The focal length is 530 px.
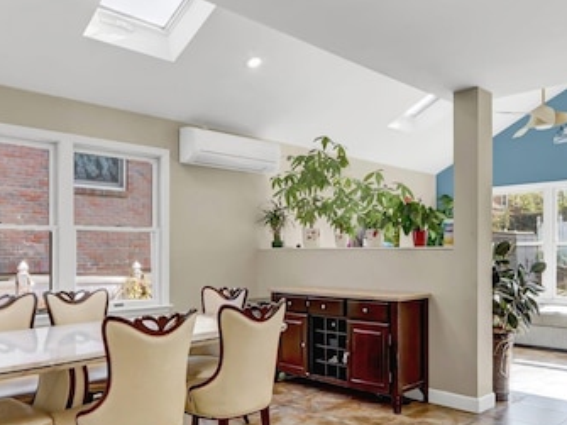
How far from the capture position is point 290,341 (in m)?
4.93

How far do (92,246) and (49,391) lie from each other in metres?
2.23

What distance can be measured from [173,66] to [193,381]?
2755mm

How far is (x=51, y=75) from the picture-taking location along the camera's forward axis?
14.5 ft

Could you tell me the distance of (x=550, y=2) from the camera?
271 centimetres

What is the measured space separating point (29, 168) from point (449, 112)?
210 inches

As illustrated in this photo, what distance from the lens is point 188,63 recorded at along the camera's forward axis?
4.70 metres

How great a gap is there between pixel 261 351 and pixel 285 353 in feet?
6.85

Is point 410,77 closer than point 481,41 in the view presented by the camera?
No

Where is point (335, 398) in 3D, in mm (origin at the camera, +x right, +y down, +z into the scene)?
(460, 1611, 4452)

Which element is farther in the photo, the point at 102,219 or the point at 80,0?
the point at 102,219

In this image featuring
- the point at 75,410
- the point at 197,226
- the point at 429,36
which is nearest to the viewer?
the point at 75,410

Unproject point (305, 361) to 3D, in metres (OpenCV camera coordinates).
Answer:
(0.21, 1.37, 4.75)

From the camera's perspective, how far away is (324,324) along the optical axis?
4.66 meters

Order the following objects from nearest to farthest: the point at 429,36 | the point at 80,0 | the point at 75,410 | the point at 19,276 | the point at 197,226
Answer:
1. the point at 75,410
2. the point at 429,36
3. the point at 80,0
4. the point at 19,276
5. the point at 197,226

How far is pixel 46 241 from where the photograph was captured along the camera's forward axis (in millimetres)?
4708

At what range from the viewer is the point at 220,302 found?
3.96 meters

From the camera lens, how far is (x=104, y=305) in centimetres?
405

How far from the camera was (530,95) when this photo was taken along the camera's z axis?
7.74 meters

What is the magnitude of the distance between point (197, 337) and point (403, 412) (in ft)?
6.31

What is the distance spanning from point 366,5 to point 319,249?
9.32 feet

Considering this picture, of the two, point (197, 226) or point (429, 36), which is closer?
point (429, 36)

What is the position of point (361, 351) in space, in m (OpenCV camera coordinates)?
(0.65, 1.15, 4.26)
